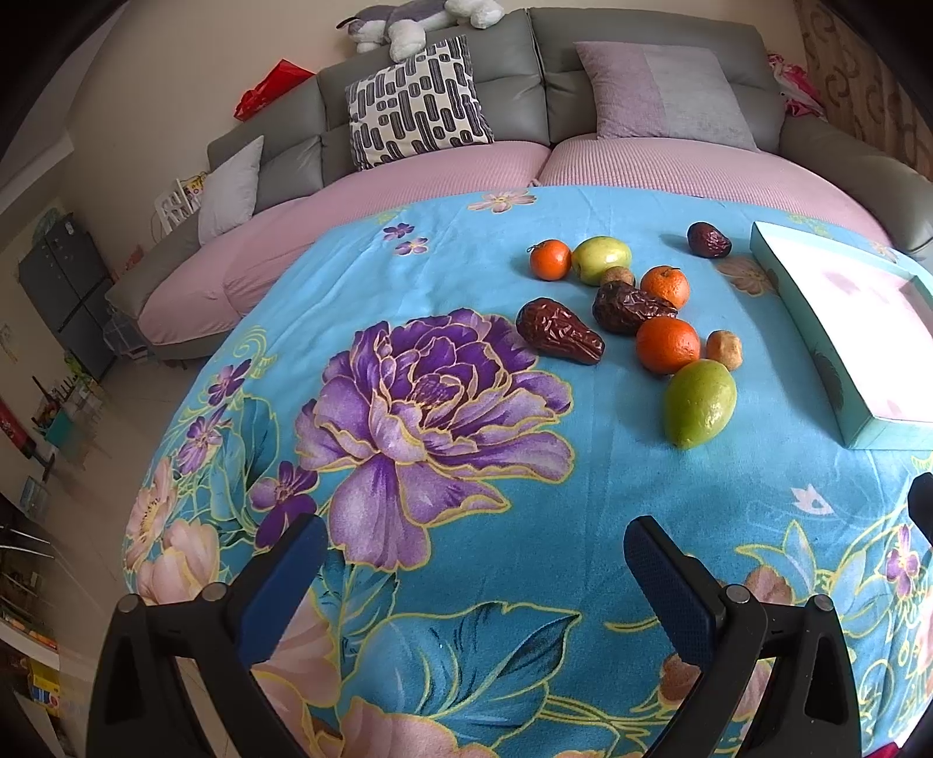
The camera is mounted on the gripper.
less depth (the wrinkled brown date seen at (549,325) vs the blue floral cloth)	The blue floral cloth.
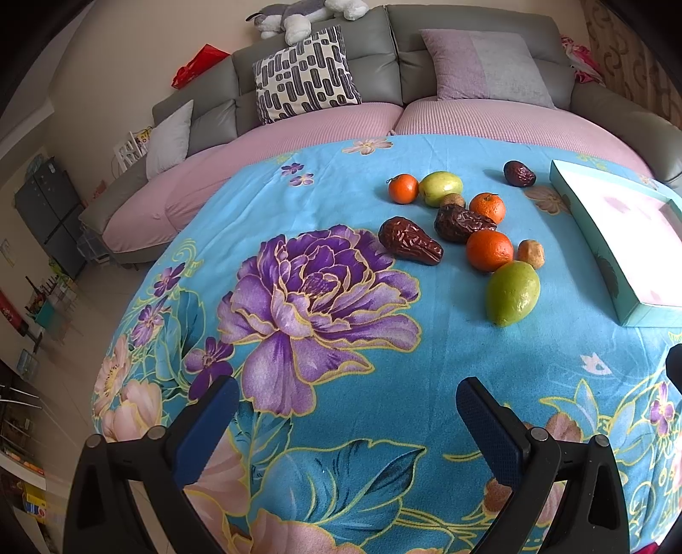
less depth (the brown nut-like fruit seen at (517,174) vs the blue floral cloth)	The blue floral cloth.
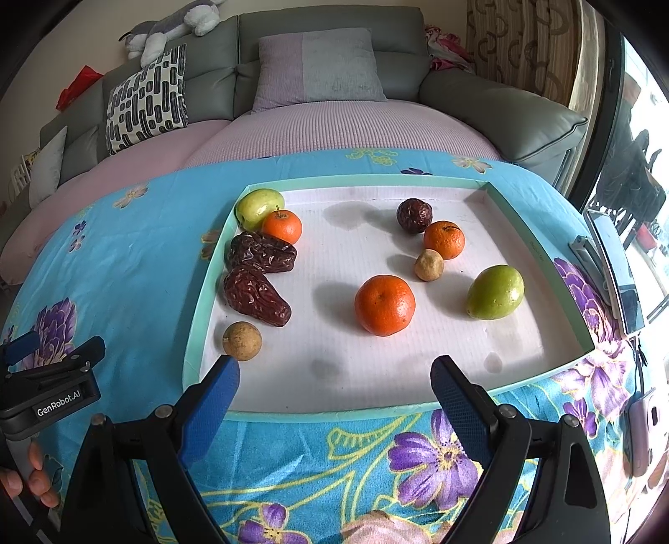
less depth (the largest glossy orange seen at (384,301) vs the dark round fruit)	The largest glossy orange.
